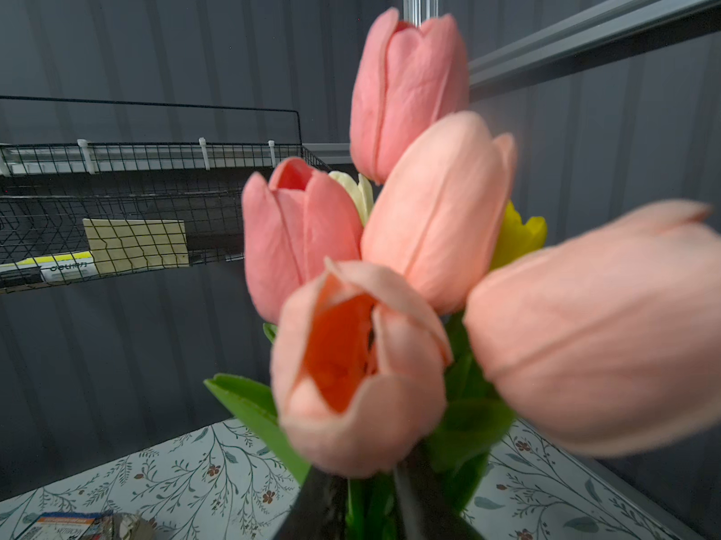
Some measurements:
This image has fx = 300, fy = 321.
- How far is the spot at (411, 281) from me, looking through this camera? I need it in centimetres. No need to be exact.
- About 7 cm from the camera.
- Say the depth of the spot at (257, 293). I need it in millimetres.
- Somewhere near 81 mm.
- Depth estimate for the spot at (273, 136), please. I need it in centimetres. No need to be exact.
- Depth: 47 cm.
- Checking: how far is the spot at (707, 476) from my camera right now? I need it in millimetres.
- The spot at (707, 476) sits about 283 mm away.
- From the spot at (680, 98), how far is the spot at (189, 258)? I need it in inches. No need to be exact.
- My estimate is 19 in.
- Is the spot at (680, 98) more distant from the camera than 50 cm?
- No
